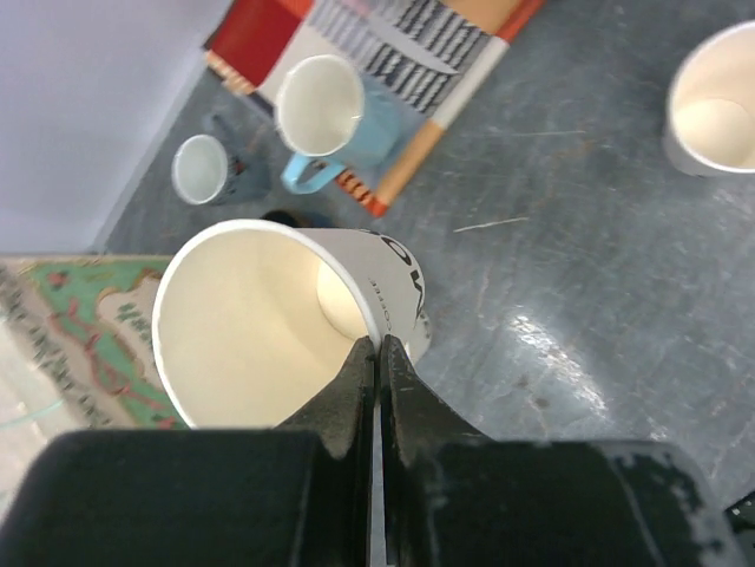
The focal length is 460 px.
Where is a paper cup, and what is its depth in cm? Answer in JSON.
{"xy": [266, 304], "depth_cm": 20.6}
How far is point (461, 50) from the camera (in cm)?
44.0
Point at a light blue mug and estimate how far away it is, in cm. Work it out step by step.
Pixel: (336, 123)
Edges: (302, 62), (348, 165)
Size in the image = √((348 - 302)² + (165 - 62)²) = 113 px
True size ≈ 9.2 cm
Distance from the camera = focal length · true size / size in the image = 460 · 9.2 / 113 = 37.5 cm
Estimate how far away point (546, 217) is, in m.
0.426
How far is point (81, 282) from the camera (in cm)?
39.1
